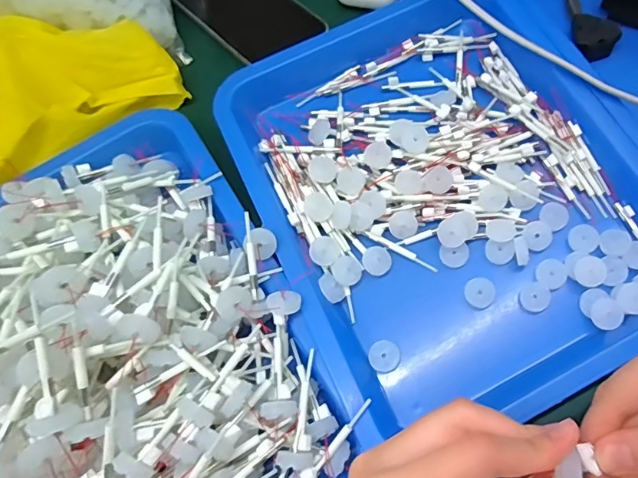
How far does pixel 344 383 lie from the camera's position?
0.958ft

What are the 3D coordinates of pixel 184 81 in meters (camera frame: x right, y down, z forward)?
(-0.111, -0.138, 0.442)

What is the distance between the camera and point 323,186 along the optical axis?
360 mm

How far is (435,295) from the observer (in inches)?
12.83

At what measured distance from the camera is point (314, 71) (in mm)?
409

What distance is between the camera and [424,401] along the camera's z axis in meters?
0.302

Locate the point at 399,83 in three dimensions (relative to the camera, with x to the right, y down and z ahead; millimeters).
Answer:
(71, -132, 389)

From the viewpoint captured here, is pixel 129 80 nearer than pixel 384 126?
No

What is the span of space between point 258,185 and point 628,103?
281 mm

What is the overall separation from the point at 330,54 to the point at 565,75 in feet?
0.643

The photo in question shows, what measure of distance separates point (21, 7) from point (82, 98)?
0.261ft

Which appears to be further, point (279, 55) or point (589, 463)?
point (279, 55)

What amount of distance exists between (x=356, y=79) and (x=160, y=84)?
0.162 metres

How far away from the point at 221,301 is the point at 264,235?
2.12 inches

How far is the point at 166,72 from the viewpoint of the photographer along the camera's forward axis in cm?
42.5

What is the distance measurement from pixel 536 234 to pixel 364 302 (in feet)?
0.438

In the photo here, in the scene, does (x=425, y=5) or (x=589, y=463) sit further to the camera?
(x=425, y=5)

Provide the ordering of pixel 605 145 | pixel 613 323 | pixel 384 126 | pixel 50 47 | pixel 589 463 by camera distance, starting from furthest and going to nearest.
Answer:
pixel 50 47 > pixel 384 126 > pixel 605 145 > pixel 613 323 > pixel 589 463

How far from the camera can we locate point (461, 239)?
31.7cm

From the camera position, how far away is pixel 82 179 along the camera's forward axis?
398 mm

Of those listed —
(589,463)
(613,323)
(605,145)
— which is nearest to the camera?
(589,463)

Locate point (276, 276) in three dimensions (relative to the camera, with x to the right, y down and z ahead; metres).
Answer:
(-0.025, 0.025, 0.330)

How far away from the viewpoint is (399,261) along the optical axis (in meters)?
0.337
